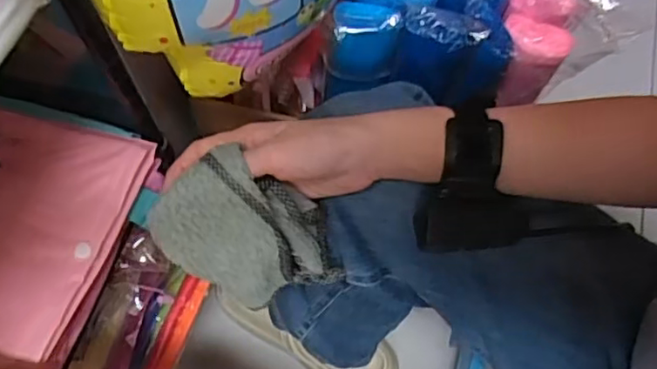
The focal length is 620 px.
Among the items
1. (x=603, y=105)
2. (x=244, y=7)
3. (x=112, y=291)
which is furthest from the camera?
(x=112, y=291)

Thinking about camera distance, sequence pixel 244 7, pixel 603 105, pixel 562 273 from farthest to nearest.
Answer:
pixel 562 273
pixel 603 105
pixel 244 7

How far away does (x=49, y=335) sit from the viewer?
42.5 centimetres

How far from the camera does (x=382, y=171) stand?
16.13 inches

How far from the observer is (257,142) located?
0.40m

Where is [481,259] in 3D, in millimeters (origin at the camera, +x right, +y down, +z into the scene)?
(110, 54, 444)

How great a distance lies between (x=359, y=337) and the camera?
2.238 feet

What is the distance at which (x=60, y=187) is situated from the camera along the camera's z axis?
48.6 centimetres

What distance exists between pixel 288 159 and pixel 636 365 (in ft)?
0.89

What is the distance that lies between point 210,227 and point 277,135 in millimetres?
74

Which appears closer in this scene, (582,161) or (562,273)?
(582,161)

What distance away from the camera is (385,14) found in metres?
0.47

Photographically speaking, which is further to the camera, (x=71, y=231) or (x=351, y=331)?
(x=351, y=331)

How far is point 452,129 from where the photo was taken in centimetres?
39.4

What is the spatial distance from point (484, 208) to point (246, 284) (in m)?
0.17

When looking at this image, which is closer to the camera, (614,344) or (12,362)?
(12,362)

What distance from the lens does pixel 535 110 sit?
398 mm

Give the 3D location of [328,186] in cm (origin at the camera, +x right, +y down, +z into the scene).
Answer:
(0.0, 0.1, 42.1)

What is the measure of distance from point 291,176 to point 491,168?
129 mm

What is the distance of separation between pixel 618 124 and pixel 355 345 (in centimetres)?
41.4

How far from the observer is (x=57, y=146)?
0.51 m

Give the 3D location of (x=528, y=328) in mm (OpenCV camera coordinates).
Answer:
(148, 107, 459)

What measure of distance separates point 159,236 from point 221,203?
0.05 meters
